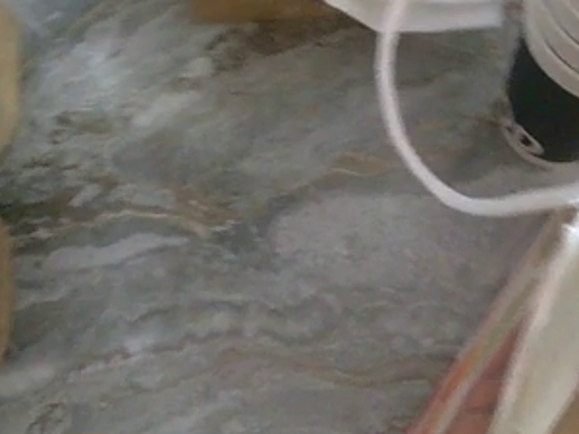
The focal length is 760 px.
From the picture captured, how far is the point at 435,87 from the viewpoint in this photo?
433 mm

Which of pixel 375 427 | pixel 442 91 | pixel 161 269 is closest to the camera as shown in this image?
pixel 375 427

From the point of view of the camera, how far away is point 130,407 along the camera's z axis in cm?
37.7

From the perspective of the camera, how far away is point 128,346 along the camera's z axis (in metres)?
0.387

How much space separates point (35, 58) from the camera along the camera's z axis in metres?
0.445

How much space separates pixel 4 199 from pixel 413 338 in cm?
22.3

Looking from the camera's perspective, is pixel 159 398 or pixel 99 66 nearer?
pixel 159 398

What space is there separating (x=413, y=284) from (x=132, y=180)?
15.9 centimetres

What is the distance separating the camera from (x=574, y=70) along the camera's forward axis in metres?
0.309

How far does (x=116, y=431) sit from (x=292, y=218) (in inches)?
5.24

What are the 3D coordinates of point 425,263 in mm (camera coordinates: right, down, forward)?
(72, 24, 397)

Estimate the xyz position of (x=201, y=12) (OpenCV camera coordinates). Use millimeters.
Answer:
(-49, -116, 439)

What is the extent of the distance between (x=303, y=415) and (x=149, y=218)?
129 mm

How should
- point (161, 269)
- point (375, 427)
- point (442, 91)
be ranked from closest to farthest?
point (375, 427), point (161, 269), point (442, 91)

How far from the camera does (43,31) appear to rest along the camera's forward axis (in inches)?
17.78

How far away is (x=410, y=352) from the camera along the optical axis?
381 millimetres

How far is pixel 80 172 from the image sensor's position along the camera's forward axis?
1.378ft

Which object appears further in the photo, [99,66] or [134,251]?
[99,66]

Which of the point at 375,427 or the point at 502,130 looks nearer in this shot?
the point at 375,427

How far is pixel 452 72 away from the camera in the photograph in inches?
17.18

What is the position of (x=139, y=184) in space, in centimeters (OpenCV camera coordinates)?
(-7.7, -1.8, 41.7)

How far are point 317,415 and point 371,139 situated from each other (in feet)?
0.498

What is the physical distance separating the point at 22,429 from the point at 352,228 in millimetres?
184
